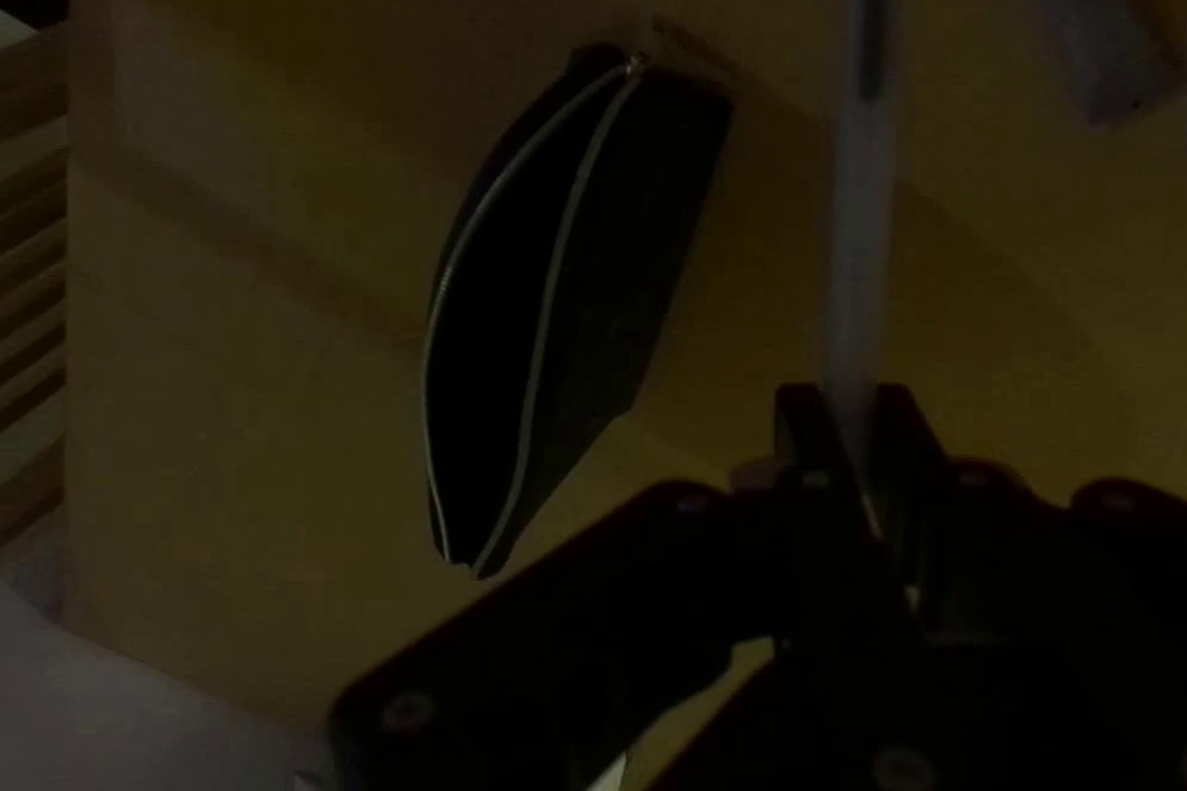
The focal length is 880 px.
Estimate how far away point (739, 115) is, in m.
0.311
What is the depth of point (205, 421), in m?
0.526
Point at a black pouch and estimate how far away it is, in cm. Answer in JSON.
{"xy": [583, 202], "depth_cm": 23.9}
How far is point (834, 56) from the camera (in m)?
0.289
